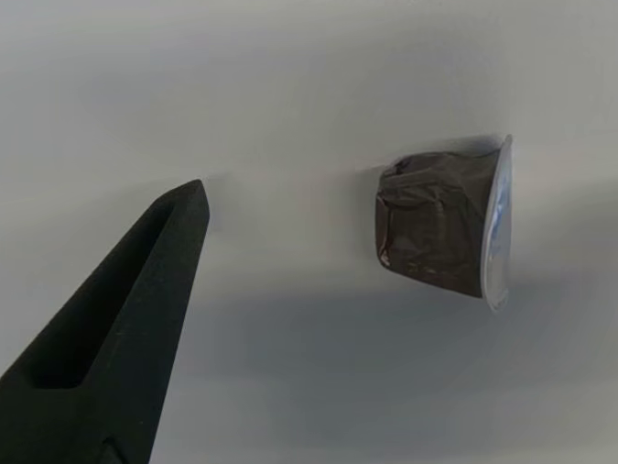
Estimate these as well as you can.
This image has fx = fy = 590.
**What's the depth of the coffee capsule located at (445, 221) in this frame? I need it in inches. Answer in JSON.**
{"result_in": 4.5}

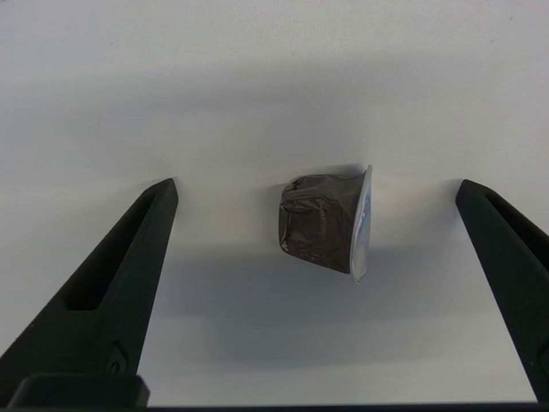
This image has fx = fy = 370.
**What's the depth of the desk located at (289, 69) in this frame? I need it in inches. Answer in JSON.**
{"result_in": 4.4}

